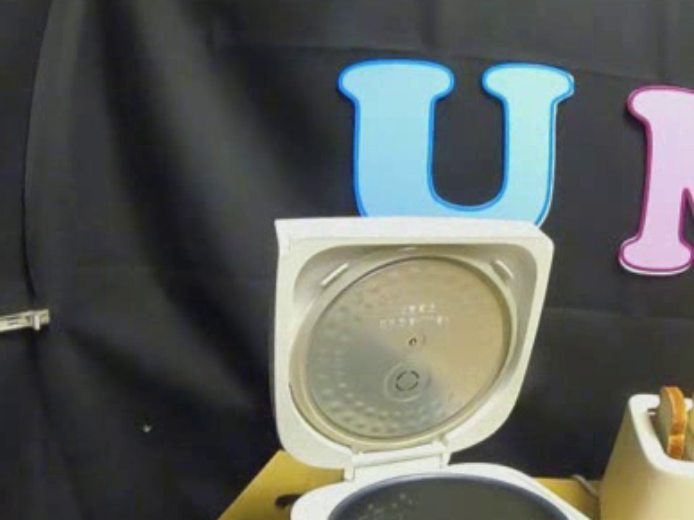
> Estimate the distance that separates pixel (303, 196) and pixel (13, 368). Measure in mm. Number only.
548
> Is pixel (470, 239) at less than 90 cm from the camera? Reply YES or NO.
YES
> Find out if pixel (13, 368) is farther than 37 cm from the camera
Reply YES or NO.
YES
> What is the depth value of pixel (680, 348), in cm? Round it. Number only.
72
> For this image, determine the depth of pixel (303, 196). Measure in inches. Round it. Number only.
32
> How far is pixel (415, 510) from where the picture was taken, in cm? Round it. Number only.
48
